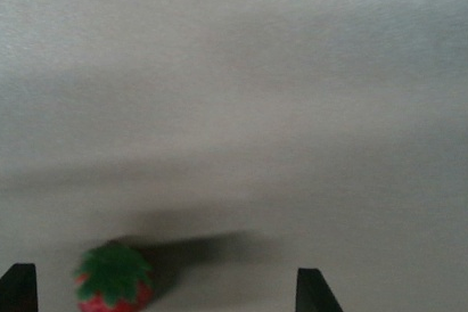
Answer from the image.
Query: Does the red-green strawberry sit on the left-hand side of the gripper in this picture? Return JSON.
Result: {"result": true}
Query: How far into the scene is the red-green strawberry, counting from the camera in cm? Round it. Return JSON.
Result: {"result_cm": 17}
